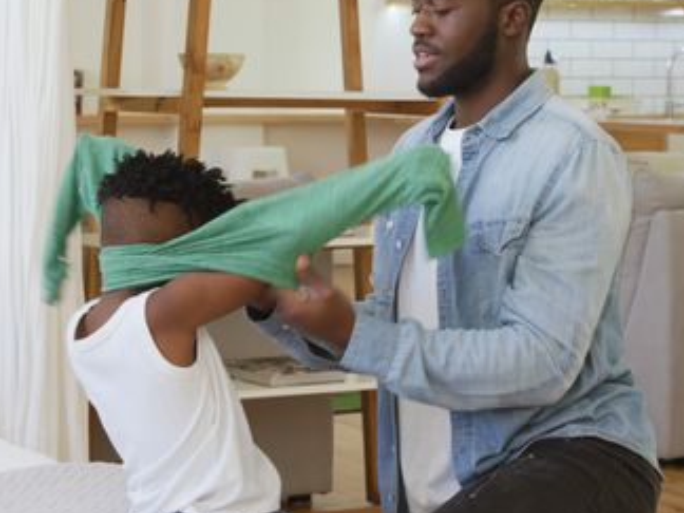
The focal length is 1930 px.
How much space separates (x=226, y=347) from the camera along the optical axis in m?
5.11

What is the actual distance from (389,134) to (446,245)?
19.1ft

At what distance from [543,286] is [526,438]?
0.20 m

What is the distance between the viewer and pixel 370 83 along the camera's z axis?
10.2 metres

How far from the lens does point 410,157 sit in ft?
7.55

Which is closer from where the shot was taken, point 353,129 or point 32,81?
point 32,81

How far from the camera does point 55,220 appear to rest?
278 centimetres

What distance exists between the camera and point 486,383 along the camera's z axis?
90.2 inches

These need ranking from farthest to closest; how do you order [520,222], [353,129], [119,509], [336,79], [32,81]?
[336,79] > [353,129] > [32,81] > [119,509] > [520,222]

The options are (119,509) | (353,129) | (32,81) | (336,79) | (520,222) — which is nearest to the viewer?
(520,222)

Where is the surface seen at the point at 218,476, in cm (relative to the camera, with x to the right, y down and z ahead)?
(-16, 28, 243)

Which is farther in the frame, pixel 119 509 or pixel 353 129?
pixel 353 129

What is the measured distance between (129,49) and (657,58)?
4.41 m

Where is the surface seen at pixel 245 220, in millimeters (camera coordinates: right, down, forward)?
(-115, -43, 2308)

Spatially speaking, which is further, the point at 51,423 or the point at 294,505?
the point at 294,505

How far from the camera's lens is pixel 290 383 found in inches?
188

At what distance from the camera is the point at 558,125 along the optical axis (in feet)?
8.13

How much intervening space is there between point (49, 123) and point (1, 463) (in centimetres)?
92

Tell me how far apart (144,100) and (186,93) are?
0.89ft

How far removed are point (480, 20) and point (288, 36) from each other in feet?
26.0

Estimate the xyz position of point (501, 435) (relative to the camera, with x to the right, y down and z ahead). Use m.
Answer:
(0.20, 0.22, 2.40)

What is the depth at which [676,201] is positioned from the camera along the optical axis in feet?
19.0

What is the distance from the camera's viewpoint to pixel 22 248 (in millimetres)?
4295
